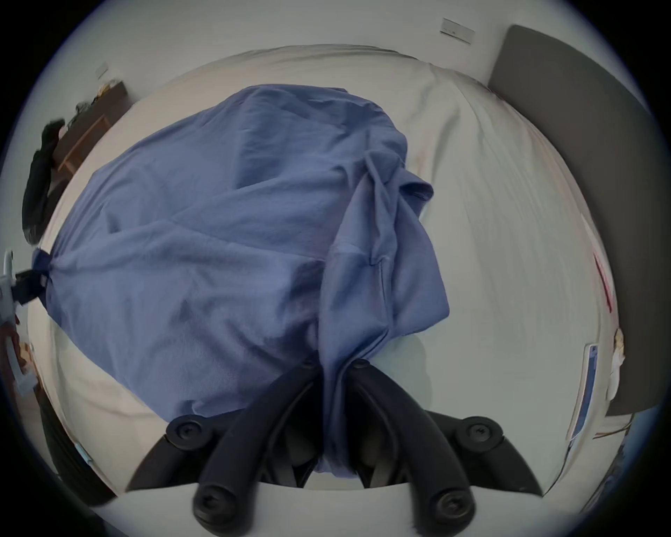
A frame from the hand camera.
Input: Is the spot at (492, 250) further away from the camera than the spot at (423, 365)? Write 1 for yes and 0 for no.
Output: 1
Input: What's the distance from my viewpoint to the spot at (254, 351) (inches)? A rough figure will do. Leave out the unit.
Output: 5
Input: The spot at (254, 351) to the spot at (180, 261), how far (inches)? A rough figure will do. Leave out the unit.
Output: 4
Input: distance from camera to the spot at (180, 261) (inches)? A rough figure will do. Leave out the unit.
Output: 5
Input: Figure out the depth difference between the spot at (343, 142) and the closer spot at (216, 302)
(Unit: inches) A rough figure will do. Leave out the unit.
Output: 2
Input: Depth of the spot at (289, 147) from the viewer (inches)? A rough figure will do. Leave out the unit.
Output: 7
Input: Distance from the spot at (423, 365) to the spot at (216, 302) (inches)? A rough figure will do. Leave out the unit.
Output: 6
